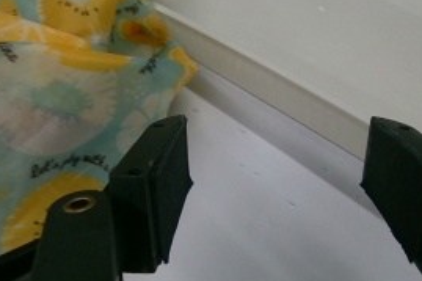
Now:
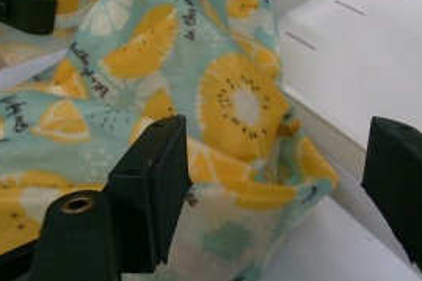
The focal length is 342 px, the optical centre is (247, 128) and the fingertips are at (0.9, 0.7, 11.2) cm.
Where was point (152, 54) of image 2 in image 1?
out of view
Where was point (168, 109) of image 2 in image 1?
[13, 10]
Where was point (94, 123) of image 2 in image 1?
out of view
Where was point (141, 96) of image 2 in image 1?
out of view
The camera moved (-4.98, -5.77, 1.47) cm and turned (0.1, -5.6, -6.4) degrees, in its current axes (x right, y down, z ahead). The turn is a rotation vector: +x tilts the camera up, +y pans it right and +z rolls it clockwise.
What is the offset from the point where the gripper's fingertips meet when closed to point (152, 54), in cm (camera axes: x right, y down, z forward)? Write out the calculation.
Match in image 1: out of view, so can't triangulate
Estimated depth ≈ 15.4 cm
Right of the camera = (x − centre x) × depth ÷ focal length = (152 − 247) × 15.4 ÷ 342 = -4.3 cm
Down from the camera = (y − centre y) × depth ÷ focal length = (54 − 128) × 15.4 ÷ 342 = -3.3 cm
Offset = (right, down, depth) − fingertips = (-4.3, -3.3, 15.4) − (0.9, 0.7, 11.2) = (-5.2, -4.0, 4.2) cm
Would closing now pinch that exact spot? no
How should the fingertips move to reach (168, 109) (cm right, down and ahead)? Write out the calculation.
Match in image 1: (13, 10)
Lens distortion: small
Corrected for the turn = (13, 10) rotated by (-0.1, 5.6, 6.4) degrees = (73, -5)
Disparity in y = -5 − 109 = -114 px
Pixels from centre = -5 − 128 = -133 px
Depth = (focal length × move down − pixels from centre × move ahead) ÷ disparity = (342 × (-5.77) − (-133) × 1.47) ÷ (-114) = (-1973.34 − (-195.51)) ÷ (-114) = -1777.83 ÷ (-114) = 15.6 cm
Right of the camera = (x − centre x) × depth ÷ focal length = (168 − 247) × 15.6 ÷ 342 = -3.6 cm
Down from the camera = (y − centre y) × depth ÷ focal length = (109 − 128) × 15.6 ÷ 342 = -0.9 cm
Offset = (right, down, depth) − fingertips = (-3.6, -0.9, 15.6) − (0.9, 0.7, 11.2) = (-4.5, -1.6, 4.4) cm
Would closing now pinch that exact spot? no
